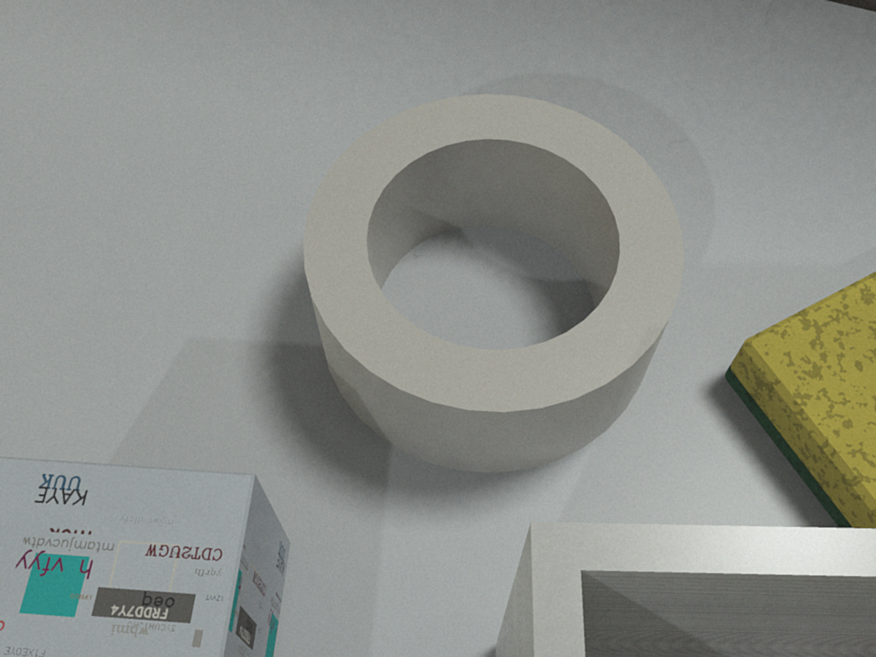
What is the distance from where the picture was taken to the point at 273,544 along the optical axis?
0.257m

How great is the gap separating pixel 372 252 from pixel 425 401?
6.4 cm

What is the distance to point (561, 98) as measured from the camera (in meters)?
0.369

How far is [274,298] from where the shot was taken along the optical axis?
326 mm

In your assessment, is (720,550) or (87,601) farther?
(87,601)

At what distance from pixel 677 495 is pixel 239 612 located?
14.1cm

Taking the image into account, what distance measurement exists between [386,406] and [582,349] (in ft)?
0.195

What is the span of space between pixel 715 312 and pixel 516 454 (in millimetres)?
93

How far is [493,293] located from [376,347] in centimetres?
7.6

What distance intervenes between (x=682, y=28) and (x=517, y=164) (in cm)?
13.1

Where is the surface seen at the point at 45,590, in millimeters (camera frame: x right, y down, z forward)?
(-91, 61, 215)

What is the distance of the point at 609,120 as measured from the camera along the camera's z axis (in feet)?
1.194

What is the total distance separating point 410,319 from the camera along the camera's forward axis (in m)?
0.321

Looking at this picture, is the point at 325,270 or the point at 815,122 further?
the point at 815,122

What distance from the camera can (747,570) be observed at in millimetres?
160

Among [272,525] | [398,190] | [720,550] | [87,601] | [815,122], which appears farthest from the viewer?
[815,122]

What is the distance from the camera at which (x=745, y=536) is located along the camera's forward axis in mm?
163

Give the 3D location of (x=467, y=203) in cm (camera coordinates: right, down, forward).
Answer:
(1.0, -4.4, 32.7)

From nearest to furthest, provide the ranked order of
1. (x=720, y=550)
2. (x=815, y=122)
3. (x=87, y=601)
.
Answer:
(x=720, y=550)
(x=87, y=601)
(x=815, y=122)

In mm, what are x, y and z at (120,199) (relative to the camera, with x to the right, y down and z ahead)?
(-118, -48, 346)

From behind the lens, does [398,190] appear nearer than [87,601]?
No

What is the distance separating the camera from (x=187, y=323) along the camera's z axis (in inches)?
12.63

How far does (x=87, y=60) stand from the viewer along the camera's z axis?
380 millimetres
